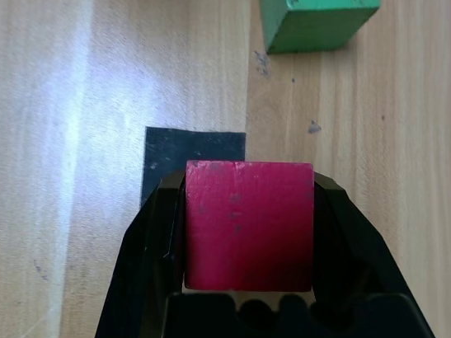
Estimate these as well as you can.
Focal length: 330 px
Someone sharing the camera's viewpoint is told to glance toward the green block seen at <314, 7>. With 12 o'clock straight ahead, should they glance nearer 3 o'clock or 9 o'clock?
3 o'clock

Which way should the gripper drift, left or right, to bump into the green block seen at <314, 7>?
Right

